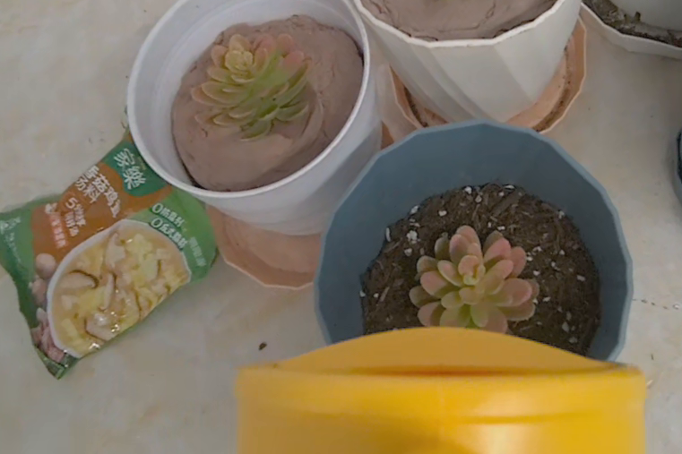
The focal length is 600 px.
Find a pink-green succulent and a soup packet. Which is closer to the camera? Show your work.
Pink-green succulent: at (471, 280), depth ≈ 29.1 cm
Soup packet: at (101, 250), depth ≈ 41.1 cm
Comparison: 29.1 < 41.1
Answer: pink-green succulent
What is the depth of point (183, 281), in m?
0.40
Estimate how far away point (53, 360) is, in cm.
39.9
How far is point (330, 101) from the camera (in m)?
0.32
